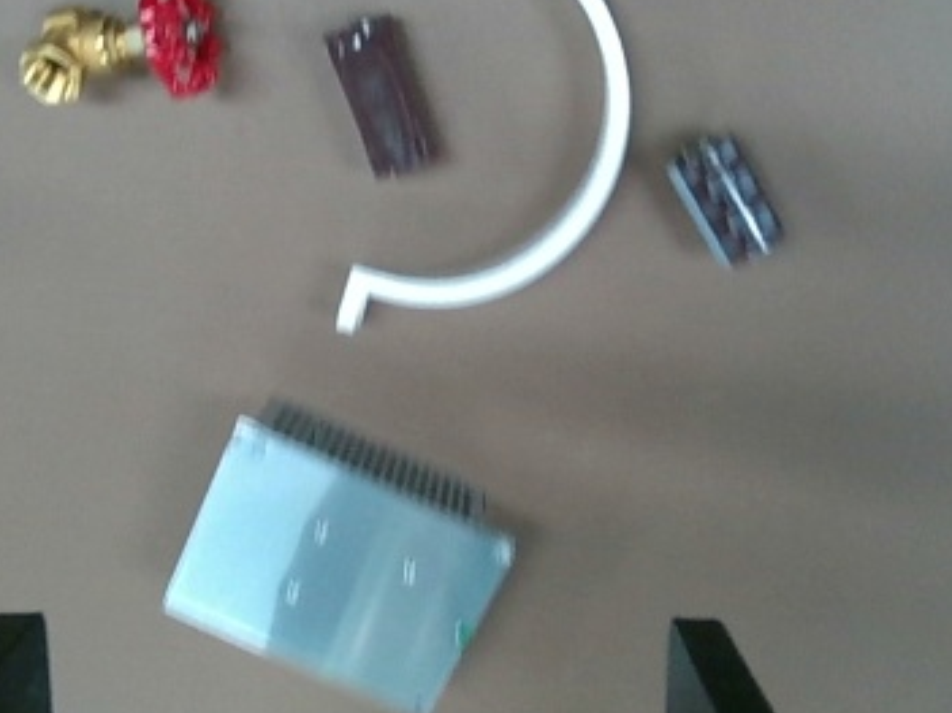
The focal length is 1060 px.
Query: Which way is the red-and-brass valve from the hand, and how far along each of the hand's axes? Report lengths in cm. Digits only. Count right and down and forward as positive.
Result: (-10.7, -13.0, 26.5)
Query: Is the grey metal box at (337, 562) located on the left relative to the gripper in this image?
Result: yes
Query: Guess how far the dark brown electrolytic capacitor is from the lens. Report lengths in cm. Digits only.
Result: 42.9
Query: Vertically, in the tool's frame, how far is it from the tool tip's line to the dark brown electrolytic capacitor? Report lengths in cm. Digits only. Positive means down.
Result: -11.2
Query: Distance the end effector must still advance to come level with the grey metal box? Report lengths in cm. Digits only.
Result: 28.5
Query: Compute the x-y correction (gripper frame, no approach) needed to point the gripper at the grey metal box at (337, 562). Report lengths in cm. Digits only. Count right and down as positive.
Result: (-2.8, 8.7)
